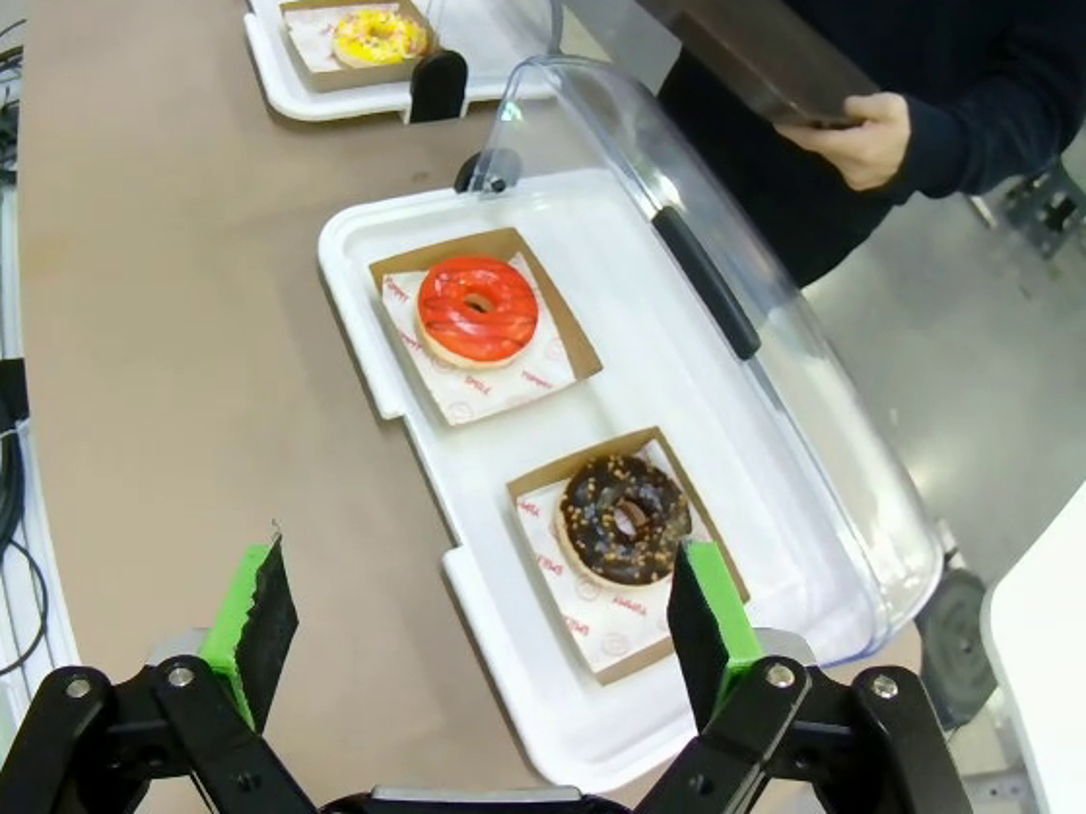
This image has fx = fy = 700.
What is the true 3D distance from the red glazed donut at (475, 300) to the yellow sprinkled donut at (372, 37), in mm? Roughly 331 millimetres.
